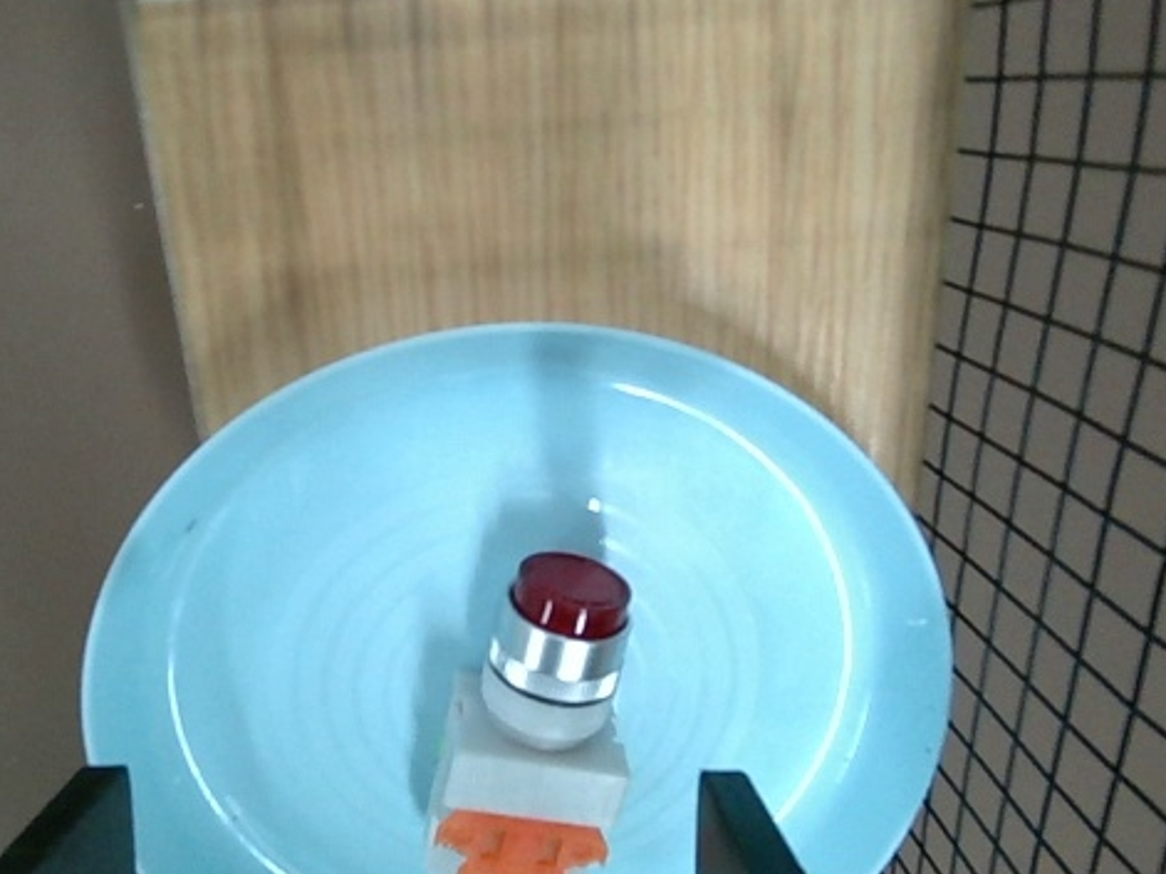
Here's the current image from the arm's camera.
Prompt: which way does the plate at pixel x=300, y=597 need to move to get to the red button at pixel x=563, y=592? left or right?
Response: right

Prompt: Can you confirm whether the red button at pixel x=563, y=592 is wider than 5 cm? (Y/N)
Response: N

